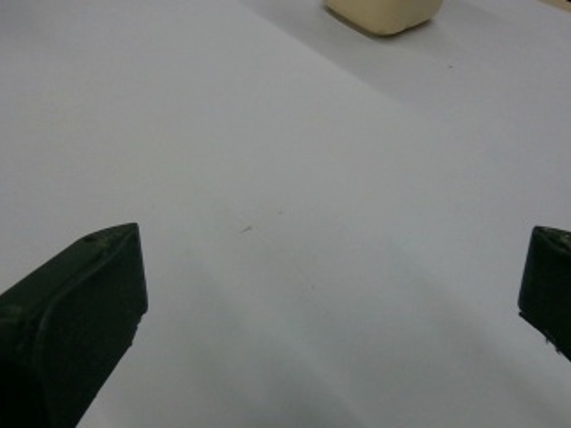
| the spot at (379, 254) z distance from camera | 0.178 m |
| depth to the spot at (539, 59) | 0.295 m |
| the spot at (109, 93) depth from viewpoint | 0.240 m |
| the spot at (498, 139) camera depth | 0.232 m |
